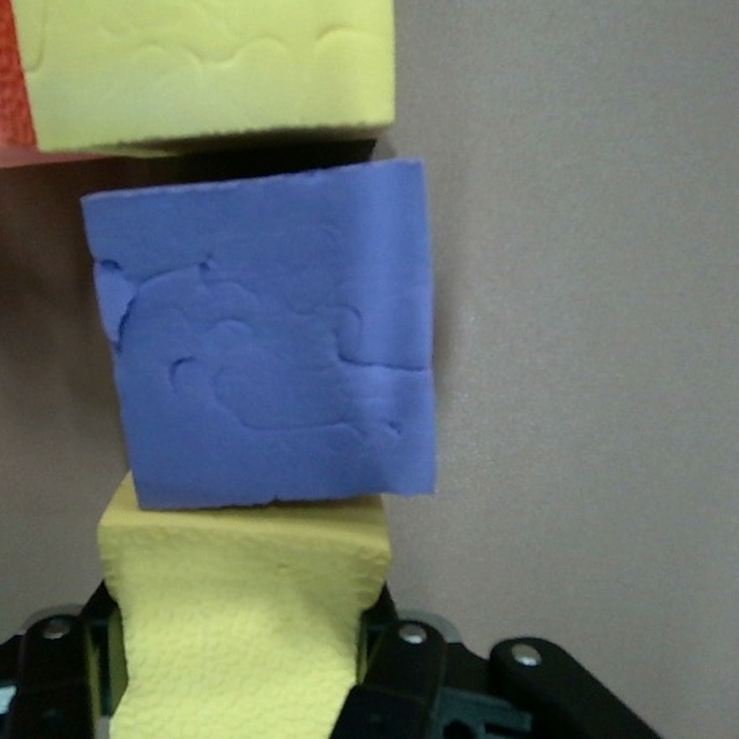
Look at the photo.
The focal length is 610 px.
<question>Swinging the camera to the right, is the yellow block at column 243, row 601 lost from view earlier or later than the middle of the current shot? Format: JSON</question>
<answer>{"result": "earlier"}</answer>
<question>If you scatter-plot the objects' pixel coordinates on matplotlib's default y-up axes without inverting them, which of the yellow block at column 243, row 601 or the purple block at column 268, row 301 is plotted higher? Format: JSON</question>
<answer>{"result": "the yellow block"}</answer>
